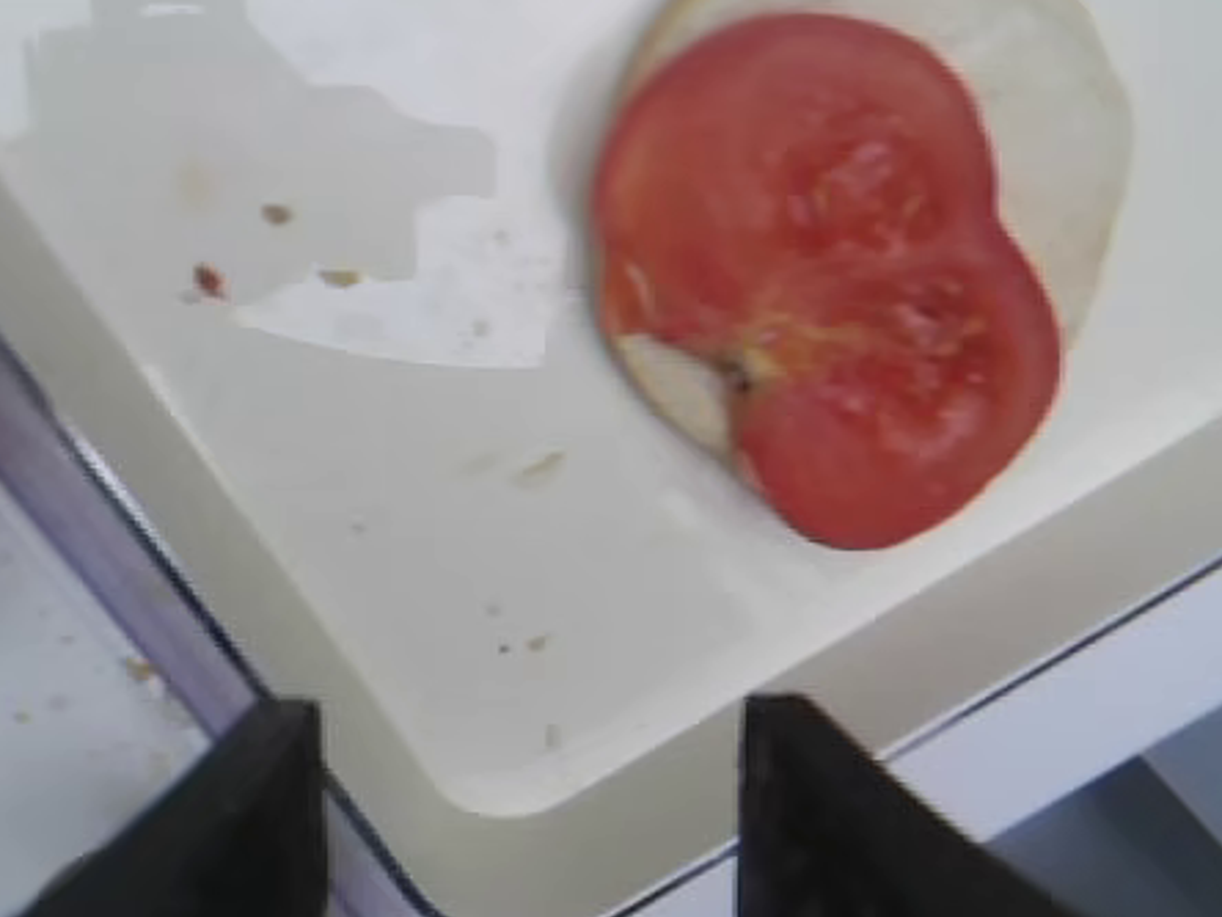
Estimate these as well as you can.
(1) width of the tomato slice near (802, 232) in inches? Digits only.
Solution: 2.1
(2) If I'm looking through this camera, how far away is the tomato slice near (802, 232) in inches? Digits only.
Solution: 8.1
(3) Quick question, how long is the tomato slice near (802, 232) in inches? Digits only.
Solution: 3.5
